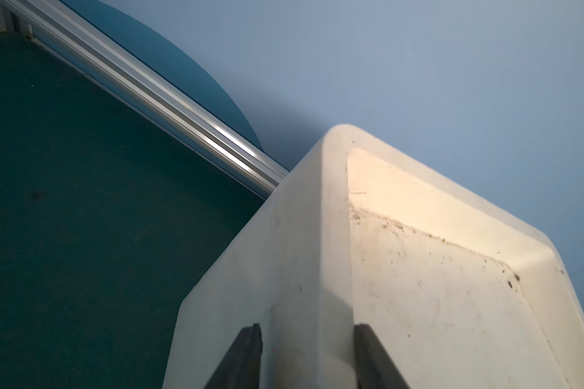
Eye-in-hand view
[request] How far are the gripper fingertips from the metal rail at <32, 5>? Measure in millimetres.
[reply] About 418 millimetres straight-line.
